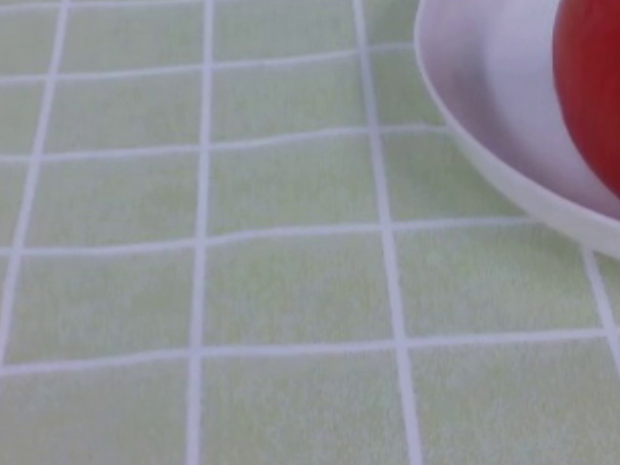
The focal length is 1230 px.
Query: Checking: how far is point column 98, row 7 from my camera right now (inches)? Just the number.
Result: 16.0
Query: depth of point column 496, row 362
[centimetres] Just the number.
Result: 28.5
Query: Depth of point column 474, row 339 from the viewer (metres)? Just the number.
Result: 0.290
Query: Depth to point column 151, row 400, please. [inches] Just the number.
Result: 11.1
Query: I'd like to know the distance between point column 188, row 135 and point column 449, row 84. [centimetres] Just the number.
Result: 7.5
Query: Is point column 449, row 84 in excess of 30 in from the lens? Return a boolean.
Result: False
